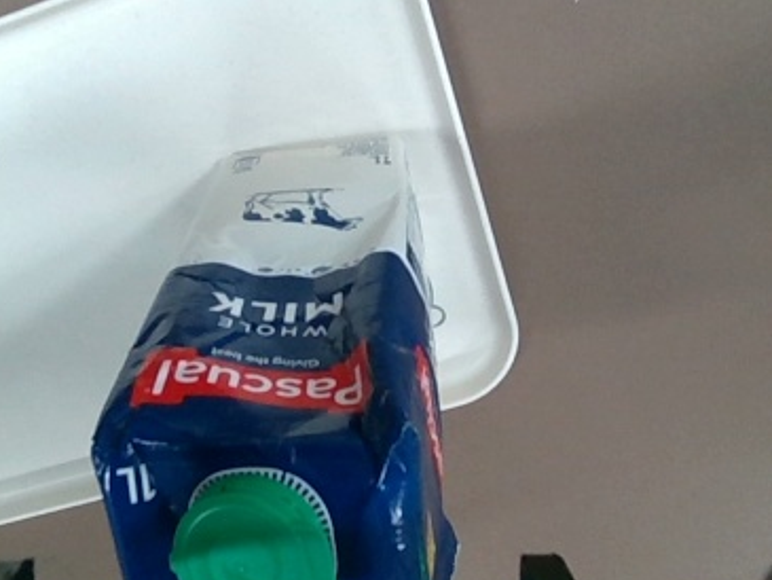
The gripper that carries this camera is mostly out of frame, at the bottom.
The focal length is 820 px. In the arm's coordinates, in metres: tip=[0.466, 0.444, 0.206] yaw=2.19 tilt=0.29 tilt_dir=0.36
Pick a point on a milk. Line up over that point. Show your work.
Milk: at (284, 483)
Going straight down, the gripper lands at: (278, 570)
Error right in the image ≈ 0.001 m
Error up in the image ≈ 0.017 m
Image right, in the arm's axes = (cos(yaw), sin(yaw)) = (cos(2.19), sin(2.19)) = (-0.580, 0.814)
Image up, in the arm's axes = (-sin(yaw), cos(yaw)) = (-0.814, -0.580)
Move = error right × image right + error up × image up = 0.001 × (-0.580, 0.814) + 0.017 × (-0.814, -0.580) = (-0.014, -0.009) m
New position = tip + move = (0.466, 0.444) + (-0.014, -0.009) = (0.452, 0.435) m
Length of the move = √((-0.014)² + (-0.009)²) = 0.017 m
Lined up already (within 0.02 m)? 0.017 < 0.02, so yes
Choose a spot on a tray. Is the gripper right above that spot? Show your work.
Tray: at (9, 291)
Going straight down, the gripper lands at: (278, 570)
Error right in the image ≈ -0.148 m
Error up in the image ≈ -0.030 m (as if seen from straight overhead; perspective puts the point's pixel above the landing spot)
Image right, in the arm's axes = (cos(yaw), sin(yaw)) = (cos(2.19), sin(2.19)) = (-0.580, 0.814)
Image up, in the arm's axes = (-sin(yaw), cos(yaw)) = (-0.814, -0.580)
Move = error right × image right + error up × image up = -0.148 × (-0.580, 0.814) + (-0.030) × (-0.814, -0.580) = (0.110, -0.103) m
New position = tip + move = (0.466, 0.444) + (0.110, -0.103) = (0.576, 0.341) m
Length of the move = √(0.110² + (-0.103)²) = 0.151 m
Lined up (within 0.02 m)? 0.151 ≥ 0.02, so no
